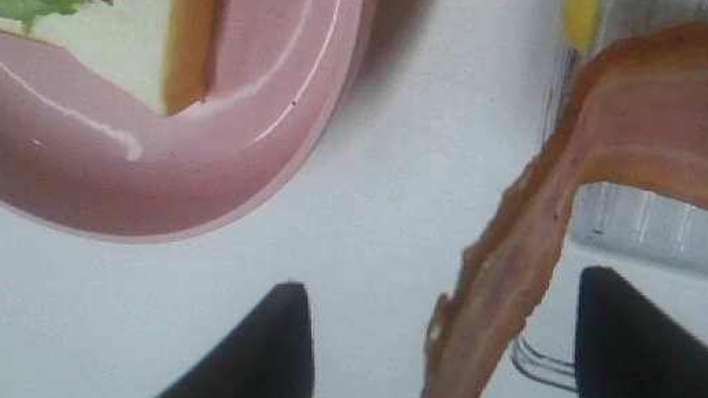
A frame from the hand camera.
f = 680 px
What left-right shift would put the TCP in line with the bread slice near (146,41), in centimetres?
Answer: 8.0 centimetres to the left.
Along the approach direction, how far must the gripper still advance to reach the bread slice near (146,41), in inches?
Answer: 3.8 inches.
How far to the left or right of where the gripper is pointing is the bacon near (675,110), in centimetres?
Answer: 6.3 centimetres to the right.
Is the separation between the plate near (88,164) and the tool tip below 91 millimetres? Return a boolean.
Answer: False
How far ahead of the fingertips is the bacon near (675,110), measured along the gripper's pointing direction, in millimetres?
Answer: 63 millimetres.
